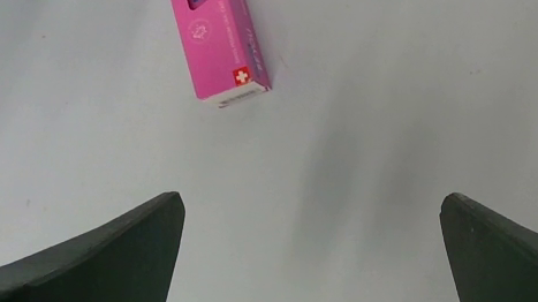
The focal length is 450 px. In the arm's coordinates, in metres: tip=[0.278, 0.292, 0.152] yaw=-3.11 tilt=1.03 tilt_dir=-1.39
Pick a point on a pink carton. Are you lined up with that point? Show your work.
Pink carton: at (210, 6)
Where the gripper would land if lowered straight down: (363, 205)
Gap right in the image ~ -0.086 m
Gap up in the image ~ 0.121 m
Image right, in the arm's axes = (cos(yaw), sin(yaw)) = (cos(-3.11), sin(-3.11)) = (-1.000, -0.032)
Image up, in the arm's axes = (-sin(yaw), cos(yaw)) = (0.032, -1.000)
Move = gap right * image right + gap up * image up = -0.086 * (-1.000, -0.032) + 0.121 * (0.032, -1.000) = (0.090, -0.118) m
New position = tip + move = (0.278, 0.292) + (0.090, -0.118) = (0.368, 0.174) m
Distance to move = sqrt(0.090**2 + (-0.118)**2) = 0.148 m
Lined up (within 0.02 m)? 0.148 >= 0.02, so no
